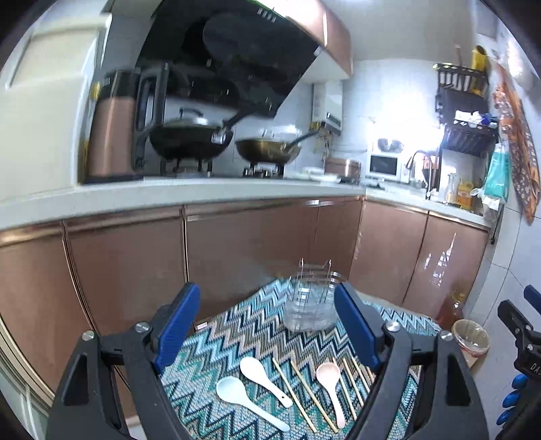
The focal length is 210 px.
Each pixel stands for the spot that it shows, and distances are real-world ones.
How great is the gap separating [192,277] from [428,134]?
6.309 ft

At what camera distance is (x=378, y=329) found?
7.5 centimetres

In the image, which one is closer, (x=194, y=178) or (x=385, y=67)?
(x=194, y=178)

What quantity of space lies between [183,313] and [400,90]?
7.017ft

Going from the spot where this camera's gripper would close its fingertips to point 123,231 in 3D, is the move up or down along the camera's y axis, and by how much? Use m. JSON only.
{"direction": "up", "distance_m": 0.028}

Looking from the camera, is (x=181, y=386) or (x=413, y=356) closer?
(x=413, y=356)

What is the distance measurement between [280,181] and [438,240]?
3.404 feet

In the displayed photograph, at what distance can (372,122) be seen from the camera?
154.6cm

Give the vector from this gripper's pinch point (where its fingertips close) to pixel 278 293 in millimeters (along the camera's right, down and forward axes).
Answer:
(34, 175, 512)

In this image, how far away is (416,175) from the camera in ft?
4.40

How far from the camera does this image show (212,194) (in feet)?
1.48

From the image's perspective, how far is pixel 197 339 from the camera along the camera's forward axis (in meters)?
0.41

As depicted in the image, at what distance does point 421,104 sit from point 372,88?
1.622 ft

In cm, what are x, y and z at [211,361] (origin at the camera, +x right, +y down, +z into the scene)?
(-11.7, 27.7, 35.4)

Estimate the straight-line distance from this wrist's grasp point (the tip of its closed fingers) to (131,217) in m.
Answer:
0.33

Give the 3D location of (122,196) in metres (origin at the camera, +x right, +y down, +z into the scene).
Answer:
(-0.261, -0.057, 0.305)

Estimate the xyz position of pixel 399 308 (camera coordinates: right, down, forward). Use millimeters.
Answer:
(893, 543, 1127)

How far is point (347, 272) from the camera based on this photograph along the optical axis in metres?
1.33

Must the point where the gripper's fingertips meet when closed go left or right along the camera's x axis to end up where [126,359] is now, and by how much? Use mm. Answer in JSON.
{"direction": "left", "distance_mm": 54}

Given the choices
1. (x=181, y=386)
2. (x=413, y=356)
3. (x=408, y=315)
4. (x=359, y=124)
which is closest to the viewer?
(x=413, y=356)

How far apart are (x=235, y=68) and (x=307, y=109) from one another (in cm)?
90.6

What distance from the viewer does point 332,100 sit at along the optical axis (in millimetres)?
1482

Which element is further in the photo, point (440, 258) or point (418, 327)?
point (440, 258)

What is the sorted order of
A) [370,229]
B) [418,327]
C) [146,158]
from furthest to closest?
[370,229] > [146,158] > [418,327]

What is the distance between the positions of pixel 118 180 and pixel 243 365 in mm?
445

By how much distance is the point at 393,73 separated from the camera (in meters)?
1.26

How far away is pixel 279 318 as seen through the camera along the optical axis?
0.52 meters
